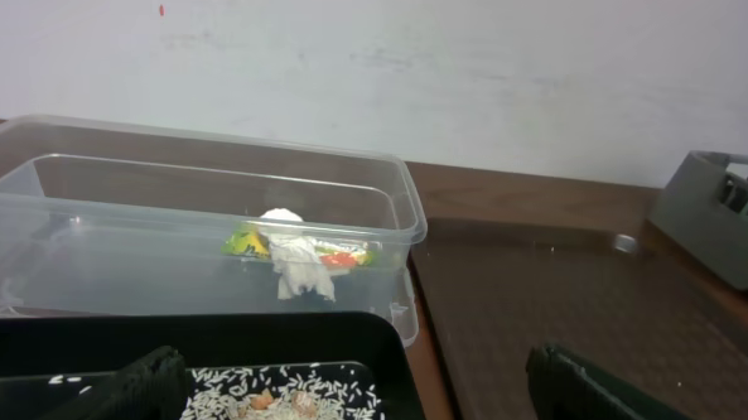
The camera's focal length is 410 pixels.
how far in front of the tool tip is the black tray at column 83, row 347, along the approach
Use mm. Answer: around 115 millimeters
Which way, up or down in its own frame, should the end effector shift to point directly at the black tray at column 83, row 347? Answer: down
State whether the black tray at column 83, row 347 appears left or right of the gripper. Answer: left
